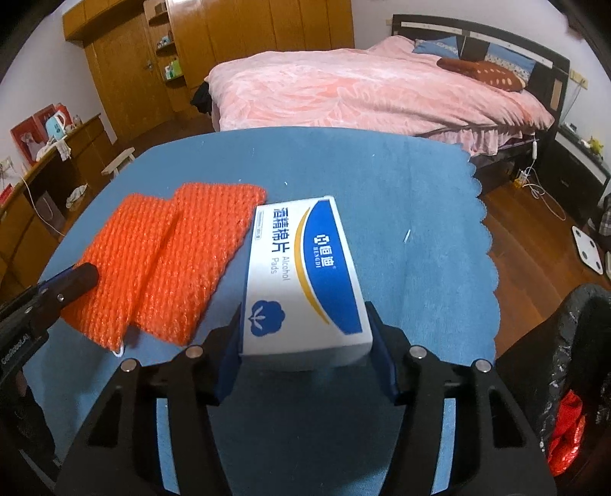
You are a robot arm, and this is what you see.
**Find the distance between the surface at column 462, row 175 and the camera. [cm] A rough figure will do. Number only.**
21

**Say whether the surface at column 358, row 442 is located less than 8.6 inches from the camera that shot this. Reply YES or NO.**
YES.

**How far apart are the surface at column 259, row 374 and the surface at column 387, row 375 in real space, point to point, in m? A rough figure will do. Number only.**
0.08

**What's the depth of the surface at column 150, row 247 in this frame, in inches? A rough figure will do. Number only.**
6

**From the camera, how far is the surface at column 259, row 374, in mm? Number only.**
117

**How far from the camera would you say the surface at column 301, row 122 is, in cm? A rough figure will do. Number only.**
41

